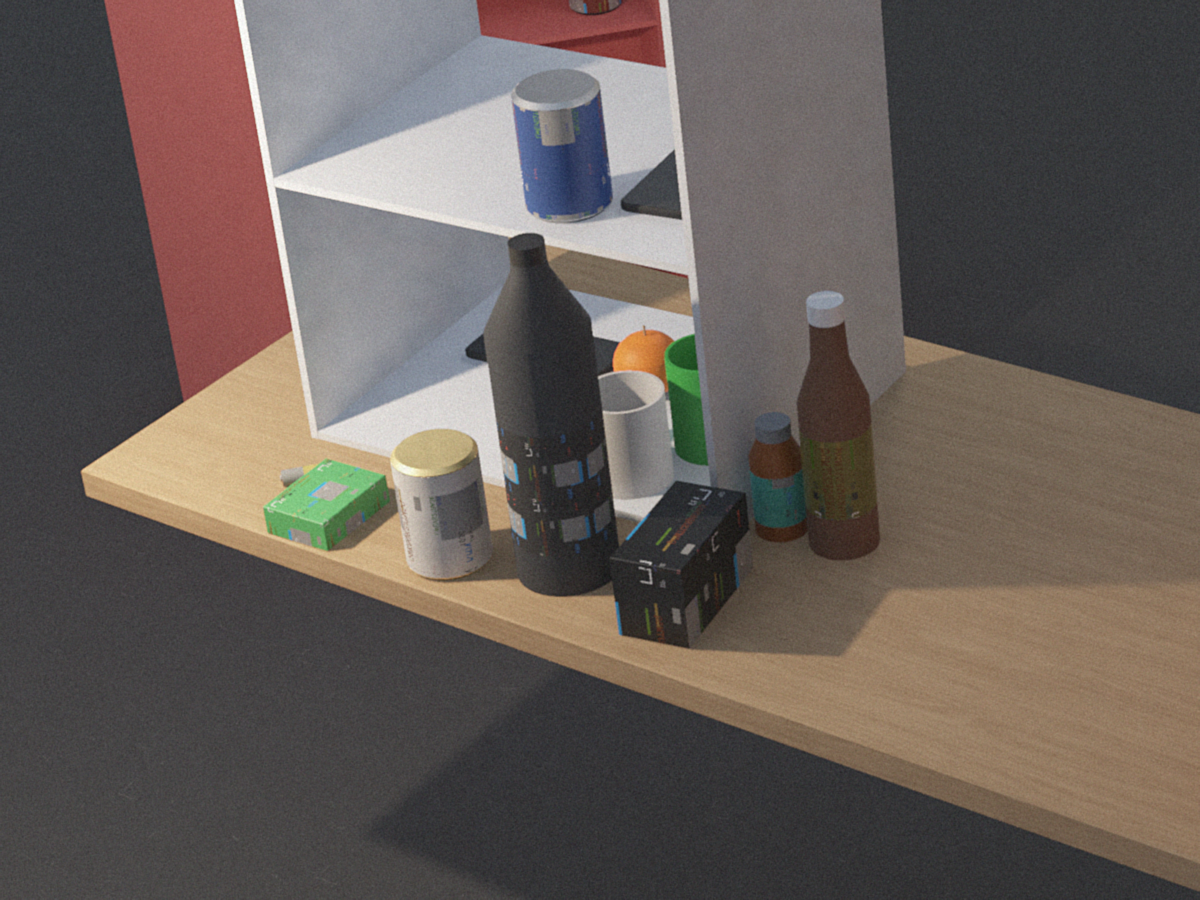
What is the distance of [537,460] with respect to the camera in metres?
2.717

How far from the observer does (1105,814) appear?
8.067 feet

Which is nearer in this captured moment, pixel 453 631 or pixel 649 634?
pixel 649 634

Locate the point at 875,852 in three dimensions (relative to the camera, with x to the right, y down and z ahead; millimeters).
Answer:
(282, 412, 3431)

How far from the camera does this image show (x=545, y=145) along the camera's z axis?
8.998ft

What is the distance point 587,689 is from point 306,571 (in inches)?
34.47

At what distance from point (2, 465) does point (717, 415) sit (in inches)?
69.24

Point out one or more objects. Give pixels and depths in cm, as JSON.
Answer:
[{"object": "can", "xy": [562, 145], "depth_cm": 274.1}, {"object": "bottle", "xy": [550, 428], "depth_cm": 270.0}]

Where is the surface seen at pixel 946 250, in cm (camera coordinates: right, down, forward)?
(46.8, -27.0, 452.7)

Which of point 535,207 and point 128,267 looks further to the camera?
point 128,267

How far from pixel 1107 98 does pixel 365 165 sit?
218.6 cm

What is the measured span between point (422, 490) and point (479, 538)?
73 millimetres

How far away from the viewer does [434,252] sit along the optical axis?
3143 mm

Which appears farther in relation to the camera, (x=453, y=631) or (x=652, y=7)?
(x=652, y=7)

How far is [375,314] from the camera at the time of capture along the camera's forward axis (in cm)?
308.5

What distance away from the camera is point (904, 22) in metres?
5.176

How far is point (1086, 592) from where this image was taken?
2708mm

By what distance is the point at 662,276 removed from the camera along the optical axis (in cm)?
324.8
